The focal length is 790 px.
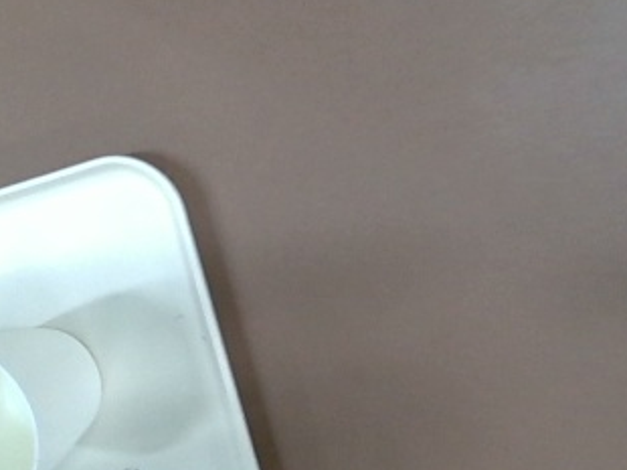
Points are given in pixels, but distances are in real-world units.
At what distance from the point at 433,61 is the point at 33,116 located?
0.19 meters

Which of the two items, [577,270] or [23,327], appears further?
[23,327]

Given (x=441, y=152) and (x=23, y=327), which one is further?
(x=23, y=327)

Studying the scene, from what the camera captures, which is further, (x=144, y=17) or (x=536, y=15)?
(x=144, y=17)

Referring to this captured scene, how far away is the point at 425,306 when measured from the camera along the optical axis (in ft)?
1.17

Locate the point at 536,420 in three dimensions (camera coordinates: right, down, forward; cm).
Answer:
(10.1, 8.3, 35.1)

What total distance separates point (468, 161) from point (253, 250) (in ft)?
0.35

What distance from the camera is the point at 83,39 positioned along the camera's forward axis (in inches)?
14.63

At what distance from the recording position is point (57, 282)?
0.38m

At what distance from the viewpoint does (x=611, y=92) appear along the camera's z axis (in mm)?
336

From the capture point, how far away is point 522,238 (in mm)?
346

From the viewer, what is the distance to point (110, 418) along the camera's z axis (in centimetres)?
38.1

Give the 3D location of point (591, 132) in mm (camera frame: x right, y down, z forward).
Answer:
(121, -44, 338)

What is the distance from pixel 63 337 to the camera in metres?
0.37

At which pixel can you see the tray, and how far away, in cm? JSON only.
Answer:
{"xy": [185, 357], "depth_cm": 37.2}

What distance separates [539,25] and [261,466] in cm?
23.8

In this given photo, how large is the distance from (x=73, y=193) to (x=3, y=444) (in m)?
0.12

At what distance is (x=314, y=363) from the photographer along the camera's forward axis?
1.198 ft
